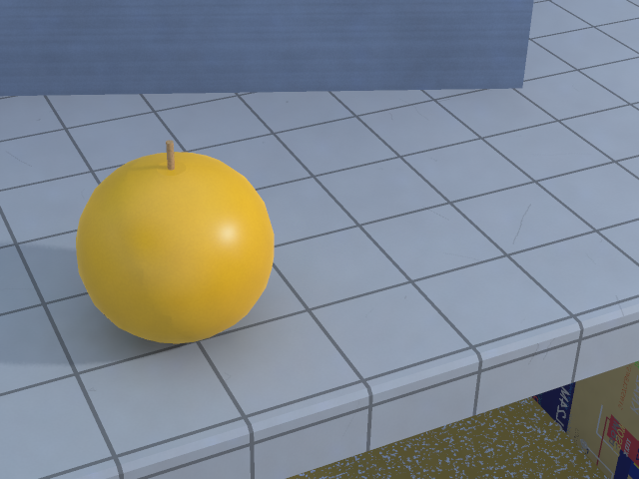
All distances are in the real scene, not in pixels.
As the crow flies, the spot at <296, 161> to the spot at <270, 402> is 16.5 cm.
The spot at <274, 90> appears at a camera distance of 57.9 cm.
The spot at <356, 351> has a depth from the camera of 40.6 cm.
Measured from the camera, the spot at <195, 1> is 55.0 cm away.
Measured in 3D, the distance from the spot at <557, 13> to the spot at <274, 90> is 19.8 cm.
